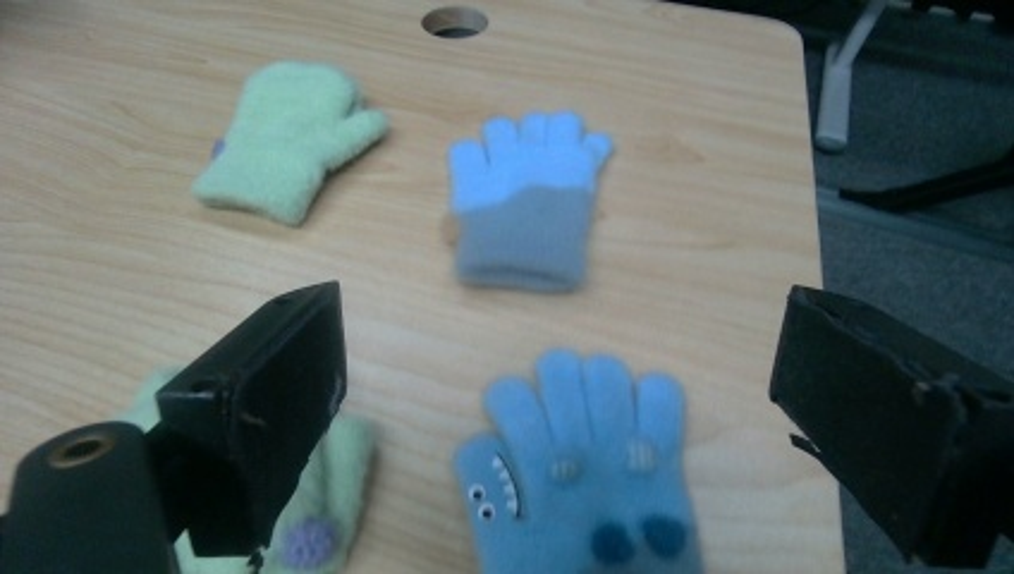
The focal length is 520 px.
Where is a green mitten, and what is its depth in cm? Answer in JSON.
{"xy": [288, 137], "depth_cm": 27.0}
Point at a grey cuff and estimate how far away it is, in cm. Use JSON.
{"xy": [529, 199], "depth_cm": 25.4}
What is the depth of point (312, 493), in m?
0.17
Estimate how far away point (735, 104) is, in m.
0.33
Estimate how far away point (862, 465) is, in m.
0.07
